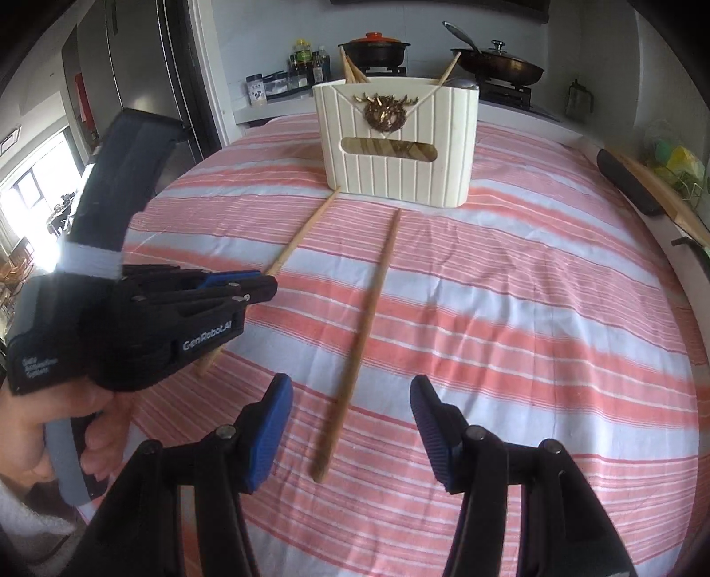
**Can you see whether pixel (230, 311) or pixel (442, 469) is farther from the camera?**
Looks like pixel (230, 311).

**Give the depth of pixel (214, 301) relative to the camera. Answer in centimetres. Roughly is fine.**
It's roughly 12 cm from the lens.

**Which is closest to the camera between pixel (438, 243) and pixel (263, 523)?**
Pixel (263, 523).

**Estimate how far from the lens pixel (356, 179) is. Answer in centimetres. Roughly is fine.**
About 26 cm from the camera.

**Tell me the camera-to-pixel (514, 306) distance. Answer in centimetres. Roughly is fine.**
17 cm or so.

